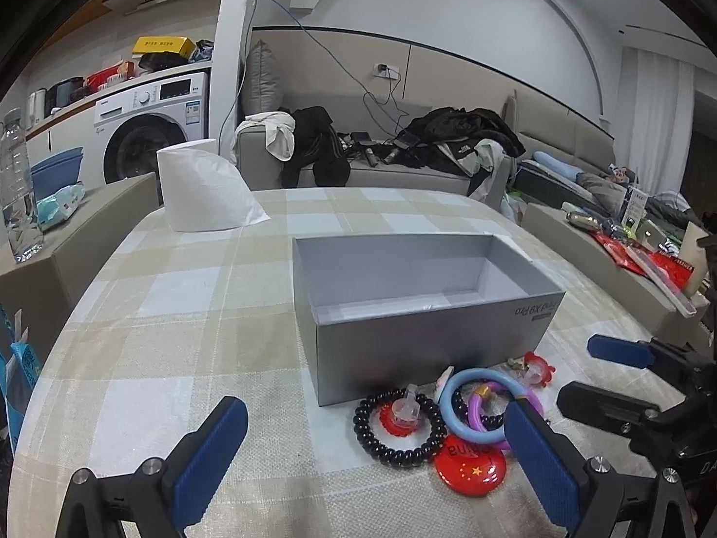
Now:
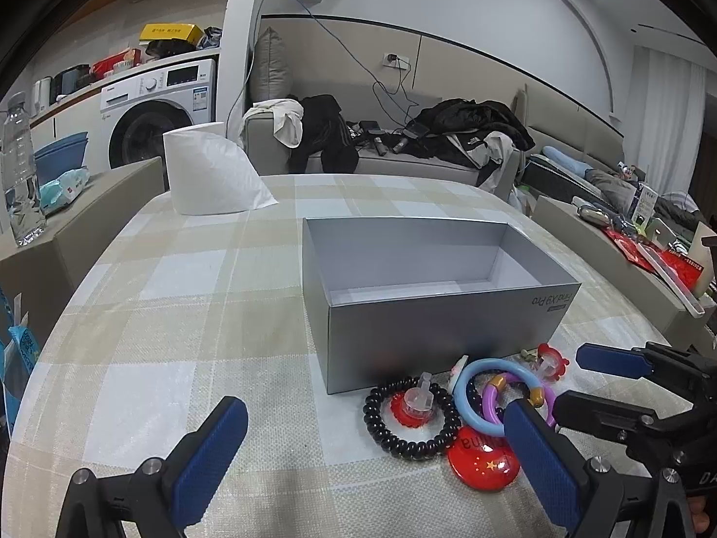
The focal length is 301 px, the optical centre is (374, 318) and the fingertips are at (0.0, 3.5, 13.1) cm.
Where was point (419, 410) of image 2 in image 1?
[406, 419]
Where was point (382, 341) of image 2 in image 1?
[369, 355]
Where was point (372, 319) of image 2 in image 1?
[360, 335]
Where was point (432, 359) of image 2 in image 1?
[419, 370]
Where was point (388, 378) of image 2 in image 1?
[377, 389]
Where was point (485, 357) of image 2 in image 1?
[470, 367]
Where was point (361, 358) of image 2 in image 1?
[350, 372]
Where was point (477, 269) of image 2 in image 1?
[464, 280]
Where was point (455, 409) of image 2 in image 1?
[441, 418]
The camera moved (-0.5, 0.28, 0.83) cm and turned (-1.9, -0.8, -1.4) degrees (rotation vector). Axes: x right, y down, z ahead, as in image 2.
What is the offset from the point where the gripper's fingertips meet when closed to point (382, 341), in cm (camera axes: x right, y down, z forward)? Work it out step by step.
Match in image 1: (369, 355)
Lens distortion: small
Without the rotation = (369, 355) rotated by (1.9, 0.8, 1.4) degrees = (372, 345)
Parallax in x = 372 - 382 = -10 px
Pixels from centre = 372 - 374 = -2 px
Depth = (focal length · move right - pixels from centre · move ahead) / parallax = (301 · (-0.5) - (-2) · 0.83) / (-10) = (-150.5 - (-1.66)) / (-10) = -148.84 / (-10) = 14.9 cm
Right of the camera = (x - centre x) · depth / focal length = (382 - 374) · 14.9 / 301 = 0.4 cm
Down from the camera = (y - centre y) · depth / focal length = (341 - 318) · 14.9 / 301 = 1.1 cm
From the fingertips = (right, down, depth) - fingertips = (0.4, 1.1, 14.9) - (0.0, 3.5, 13.1) = (0.4, -2.4, 1.8) cm
Between the fingers? no
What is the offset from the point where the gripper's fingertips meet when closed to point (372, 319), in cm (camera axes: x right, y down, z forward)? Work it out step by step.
Match in image 1: (360, 335)
Lens distortion: too large to triangulate
Estimated depth ≈ 13.7 cm
Right of the camera = (x - centre x) · depth / focal length = (372 - 374) · 13.7 / 301 = -0.1 cm
Down from the camera = (y - centre y) · depth / focal length = (319 - 318) · 13.7 / 301 = 0.0 cm
From the fingertips = (right, down, depth) - fingertips = (-0.1, 0.0, 13.7) - (0.0, 3.5, 13.1) = (-0.1, -3.5, 0.6) cm
Between the fingers? no
